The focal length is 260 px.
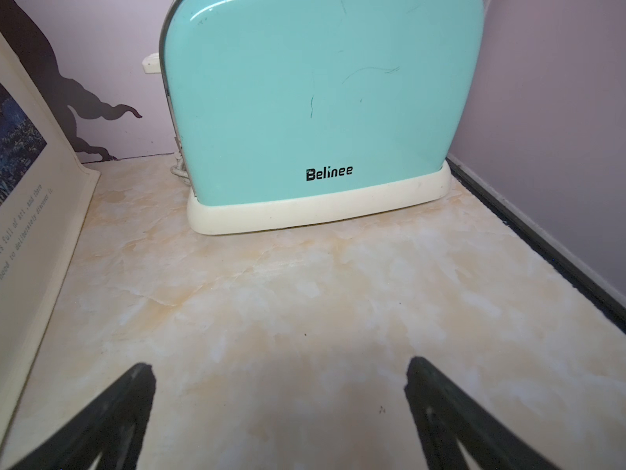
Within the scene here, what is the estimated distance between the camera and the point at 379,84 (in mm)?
215

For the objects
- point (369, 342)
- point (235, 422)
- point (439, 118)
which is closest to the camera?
point (235, 422)

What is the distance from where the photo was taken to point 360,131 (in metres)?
0.234

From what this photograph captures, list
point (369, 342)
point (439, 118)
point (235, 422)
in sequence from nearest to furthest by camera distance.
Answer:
point (235, 422), point (369, 342), point (439, 118)

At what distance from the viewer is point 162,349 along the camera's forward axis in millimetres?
186

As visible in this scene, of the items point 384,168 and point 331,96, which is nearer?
point 331,96

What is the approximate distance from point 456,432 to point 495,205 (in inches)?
15.12

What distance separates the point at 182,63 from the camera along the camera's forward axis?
0.172 meters

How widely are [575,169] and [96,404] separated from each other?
42.8 centimetres

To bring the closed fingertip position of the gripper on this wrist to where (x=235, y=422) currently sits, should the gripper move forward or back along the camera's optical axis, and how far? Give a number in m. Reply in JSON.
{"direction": "forward", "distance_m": 0.063}

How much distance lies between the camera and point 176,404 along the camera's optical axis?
6.40 inches

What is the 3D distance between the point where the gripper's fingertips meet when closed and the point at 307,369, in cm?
9.5

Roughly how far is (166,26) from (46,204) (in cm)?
21.1

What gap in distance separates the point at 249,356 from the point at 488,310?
18.6cm

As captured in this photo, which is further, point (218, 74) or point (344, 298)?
point (344, 298)

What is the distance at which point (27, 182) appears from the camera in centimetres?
21.5

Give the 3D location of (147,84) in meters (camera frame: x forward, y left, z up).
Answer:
(0.376, 0.260, 0.220)

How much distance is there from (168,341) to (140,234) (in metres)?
0.139

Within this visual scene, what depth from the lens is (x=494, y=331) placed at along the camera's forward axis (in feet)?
0.690

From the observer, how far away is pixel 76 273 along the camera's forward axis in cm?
23.2

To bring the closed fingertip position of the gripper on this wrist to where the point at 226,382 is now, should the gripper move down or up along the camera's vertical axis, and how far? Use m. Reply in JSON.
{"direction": "down", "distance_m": 0.045}

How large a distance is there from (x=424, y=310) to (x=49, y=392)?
27.6cm

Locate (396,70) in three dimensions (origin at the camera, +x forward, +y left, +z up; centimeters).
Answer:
(21.3, -6.4, 12.1)

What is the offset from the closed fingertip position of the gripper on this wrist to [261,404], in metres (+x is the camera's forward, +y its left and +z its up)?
(0.070, 0.022, -0.052)

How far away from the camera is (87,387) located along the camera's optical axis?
0.542 feet

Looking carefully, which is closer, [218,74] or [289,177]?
[218,74]

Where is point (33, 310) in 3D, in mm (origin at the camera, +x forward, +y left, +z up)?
(189, 229, -58)
